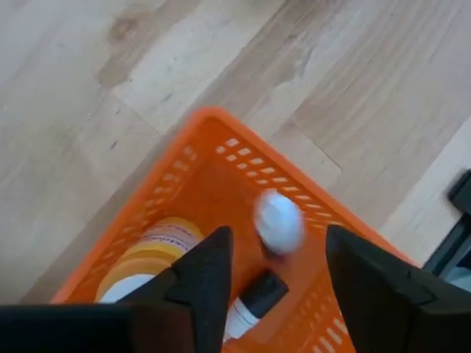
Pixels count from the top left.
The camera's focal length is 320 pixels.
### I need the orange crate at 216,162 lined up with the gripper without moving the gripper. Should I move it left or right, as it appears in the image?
Right.

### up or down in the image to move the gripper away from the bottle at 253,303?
Up.

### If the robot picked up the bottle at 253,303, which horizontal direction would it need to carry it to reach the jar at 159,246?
Left.

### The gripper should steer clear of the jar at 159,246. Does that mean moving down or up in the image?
Up.

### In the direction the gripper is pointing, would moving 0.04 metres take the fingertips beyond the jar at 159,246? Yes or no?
Yes.

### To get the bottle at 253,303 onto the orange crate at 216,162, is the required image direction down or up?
Up.

